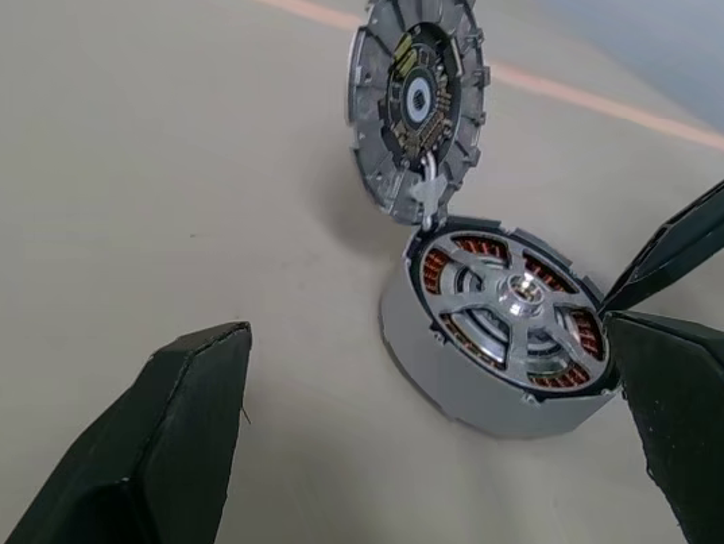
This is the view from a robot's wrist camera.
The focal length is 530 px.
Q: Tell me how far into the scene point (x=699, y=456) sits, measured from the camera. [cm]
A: It's about 7 cm away.
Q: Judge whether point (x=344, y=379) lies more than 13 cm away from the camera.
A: Yes.
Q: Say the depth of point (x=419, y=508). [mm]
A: 144 mm, roughly.
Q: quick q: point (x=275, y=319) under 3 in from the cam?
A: No.
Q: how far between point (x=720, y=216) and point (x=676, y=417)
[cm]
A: That's roughly 16 cm.
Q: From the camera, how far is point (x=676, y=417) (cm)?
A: Estimated at 8 cm.
